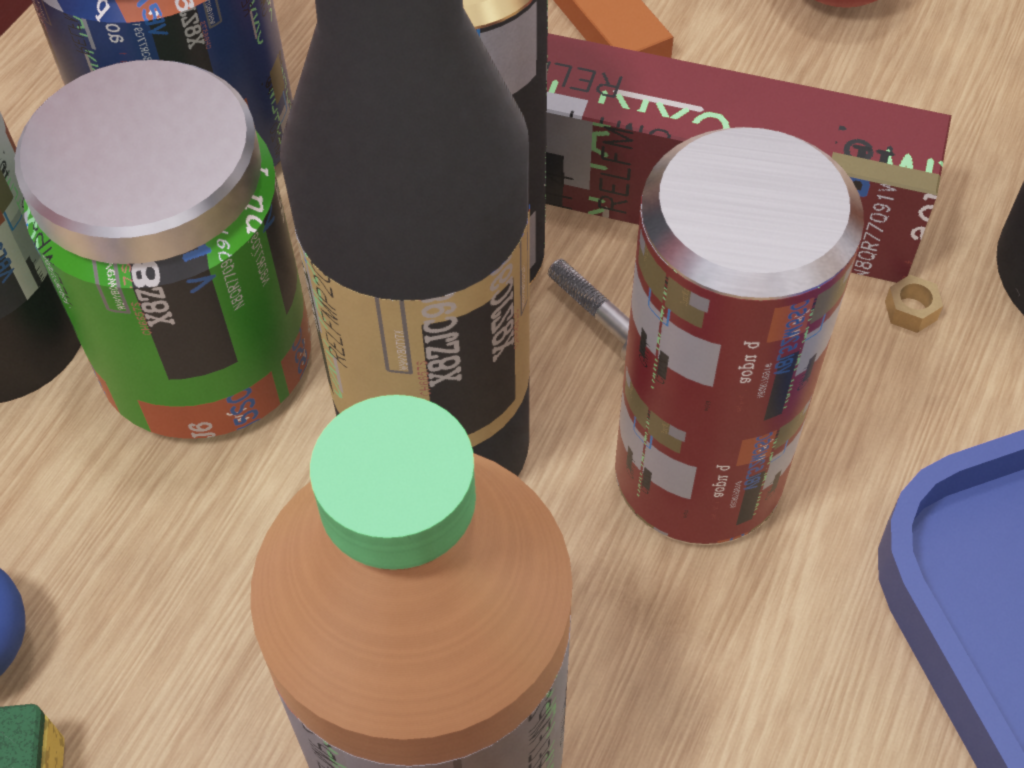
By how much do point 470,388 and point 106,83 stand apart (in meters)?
0.135

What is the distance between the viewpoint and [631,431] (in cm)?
40.3

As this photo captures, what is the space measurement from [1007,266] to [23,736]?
0.345m

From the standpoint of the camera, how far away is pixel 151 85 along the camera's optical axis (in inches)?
15.59

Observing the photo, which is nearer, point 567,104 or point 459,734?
point 459,734

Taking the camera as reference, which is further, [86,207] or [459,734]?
[86,207]

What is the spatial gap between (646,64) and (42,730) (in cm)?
28.3

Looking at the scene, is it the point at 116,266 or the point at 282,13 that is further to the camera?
the point at 282,13

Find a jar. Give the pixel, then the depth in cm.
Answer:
(167,245), 37.5 cm

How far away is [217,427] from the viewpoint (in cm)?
44.5

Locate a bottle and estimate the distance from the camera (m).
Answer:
(415, 601), 0.268 m

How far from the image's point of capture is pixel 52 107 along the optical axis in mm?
392

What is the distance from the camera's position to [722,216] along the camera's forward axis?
0.331 metres

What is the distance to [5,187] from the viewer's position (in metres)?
0.408

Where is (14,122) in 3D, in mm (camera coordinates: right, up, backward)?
(-188, 99, -533)

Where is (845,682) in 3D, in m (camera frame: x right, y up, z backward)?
(0.097, -0.087, -0.408)

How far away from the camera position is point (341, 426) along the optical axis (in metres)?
0.262

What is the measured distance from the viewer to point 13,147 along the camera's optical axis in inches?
16.34

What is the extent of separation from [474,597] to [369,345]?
0.106 m
